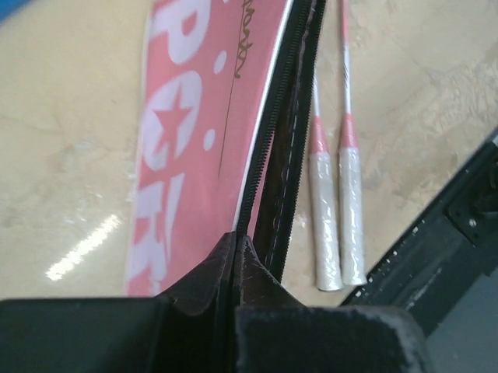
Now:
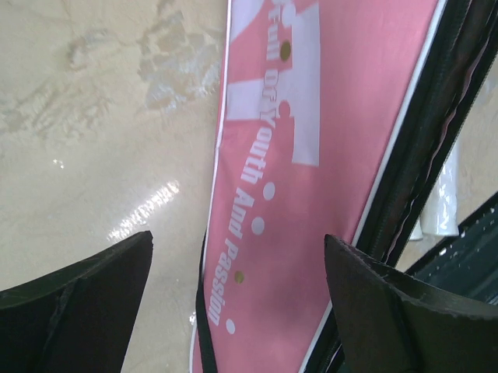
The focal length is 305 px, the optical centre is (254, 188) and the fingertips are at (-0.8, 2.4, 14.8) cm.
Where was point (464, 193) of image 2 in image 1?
[369, 250]
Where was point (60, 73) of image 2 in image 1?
[52, 175]
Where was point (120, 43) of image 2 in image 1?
[107, 150]
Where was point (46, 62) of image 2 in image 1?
[40, 166]
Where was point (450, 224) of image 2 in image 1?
[360, 276]
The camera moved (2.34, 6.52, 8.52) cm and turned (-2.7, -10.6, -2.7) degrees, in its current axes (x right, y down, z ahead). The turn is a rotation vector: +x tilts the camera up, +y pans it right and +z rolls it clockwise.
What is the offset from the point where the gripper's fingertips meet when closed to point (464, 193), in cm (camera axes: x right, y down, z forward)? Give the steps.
Match in image 1: (369, 250)
Lens distortion: small
Corrected for the turn = (369, 250) rotated by (2.7, 10.6, 2.7) degrees = (435, 247)
Shift in y = 247 - 193 = 54 px
Pixels from centre = 247 - 188 = 59 px
Depth = (focal length × move down - pixels from centre × move ahead) / shift = (305 × 6.52 - 59 × 8.52) / 54 = (1988.6 - 502.68) / 54 = 1485.92 / 54 = 27.5 cm
Right of the camera ≈ 19.2 cm
Down from the camera ≈ 0.5 cm
From the fingertips = (right, down, depth) - fingertips = (19.2, 0.5, 27.5) - (-0.8, 2.4, 14.8) = (20.0, -1.9, 12.7) cm
If I closed now, would that point be between the fingertips? no
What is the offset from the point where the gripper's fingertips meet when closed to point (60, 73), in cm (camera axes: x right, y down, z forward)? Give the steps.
Match in image 1: (52, 175)
Lens distortion: small
Corrected for the turn = (52, 175) rotated by (2.7, 10.6, 2.7) degrees = (126, 155)
Shift in y = 155 - 73 = 82 px
Pixels from centre = 155 - 188 = -33 px
Depth = (focal length × move down - pixels from centre × move ahead) / shift = (305 × 6.52 - (-33) × 8.52) / 82 = (1988.6 - (-281.16)) / 82 = 2269.76 / 82 = 27.7 cm
Right of the camera ≈ -17.9 cm
Down from the camera ≈ -10.7 cm
From the fingertips = (right, down, depth) - fingertips = (-17.9, -10.7, 27.7) - (-0.8, 2.4, 14.8) = (-17.1, -13.1, 12.9) cm
If I closed now, would that point be between the fingertips? no
